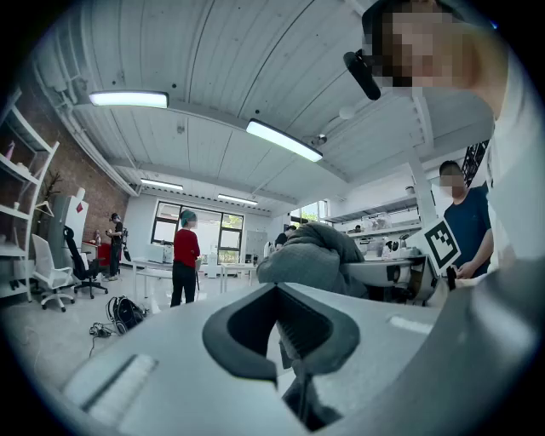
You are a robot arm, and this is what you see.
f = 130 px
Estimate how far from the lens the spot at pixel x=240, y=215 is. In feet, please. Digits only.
17.3
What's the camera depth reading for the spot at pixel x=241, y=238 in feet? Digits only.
16.8
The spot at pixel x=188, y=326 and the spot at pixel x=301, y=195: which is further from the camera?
spot at pixel x=301, y=195
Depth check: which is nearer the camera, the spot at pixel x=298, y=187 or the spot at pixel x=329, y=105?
spot at pixel x=329, y=105
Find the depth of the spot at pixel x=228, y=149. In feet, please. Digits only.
7.1
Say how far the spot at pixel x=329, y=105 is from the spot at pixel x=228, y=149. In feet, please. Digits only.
6.0
